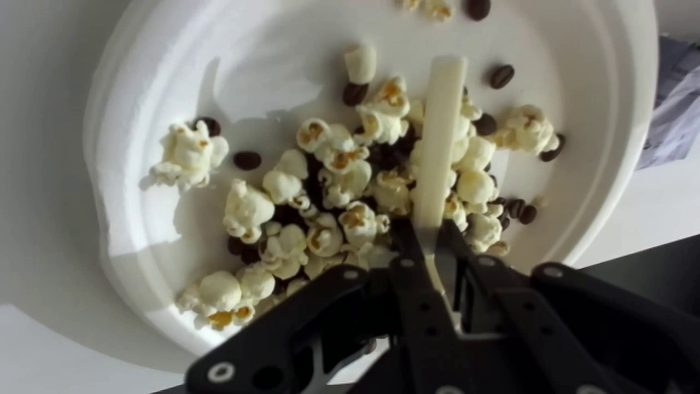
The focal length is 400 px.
Question: distance camera the round white plain-rimmed bowl at x=273, y=82
Measure in cm. No need to be exact. Number only. Write skip for anything that's not in the picture.
Answer: 13

